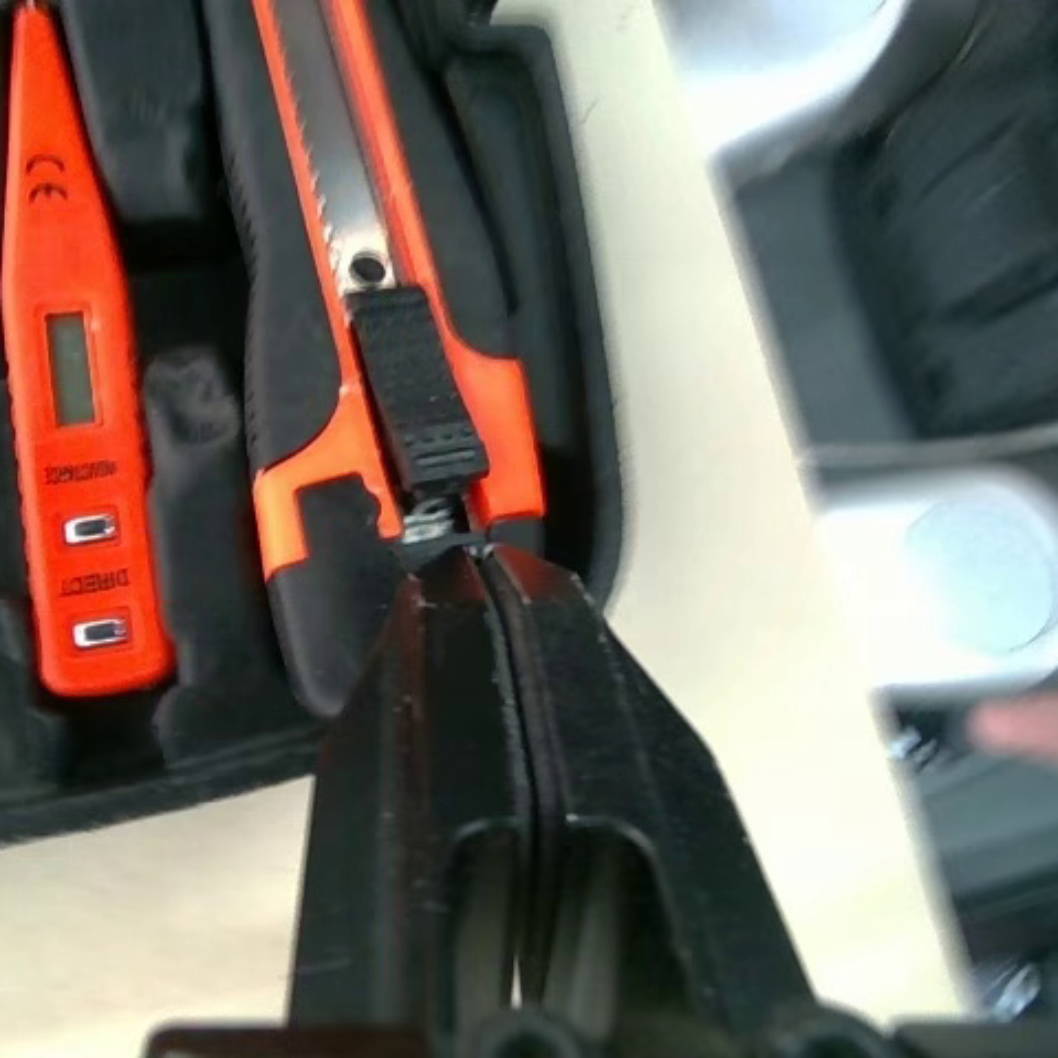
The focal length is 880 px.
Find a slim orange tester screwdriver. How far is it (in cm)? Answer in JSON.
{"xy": [73, 455], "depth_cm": 12.0}
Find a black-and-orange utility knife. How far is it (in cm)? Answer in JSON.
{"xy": [393, 331], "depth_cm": 12.0}
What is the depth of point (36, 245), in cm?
12.4
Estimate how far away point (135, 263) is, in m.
0.138
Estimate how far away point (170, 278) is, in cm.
14.0
